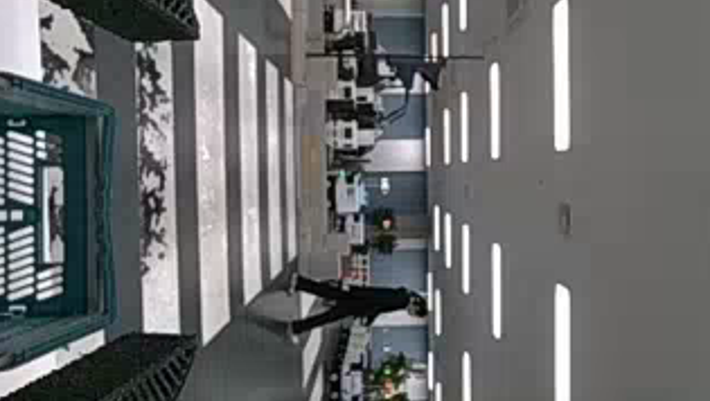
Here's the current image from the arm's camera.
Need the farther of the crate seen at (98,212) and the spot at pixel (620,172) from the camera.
the spot at pixel (620,172)

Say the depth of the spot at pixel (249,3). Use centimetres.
431.1 centimetres

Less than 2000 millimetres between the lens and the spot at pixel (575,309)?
no

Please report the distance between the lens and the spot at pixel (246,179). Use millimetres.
4215 millimetres

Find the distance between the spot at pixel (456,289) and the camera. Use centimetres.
958.7 centimetres

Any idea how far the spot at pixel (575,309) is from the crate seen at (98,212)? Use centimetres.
404.3 centimetres

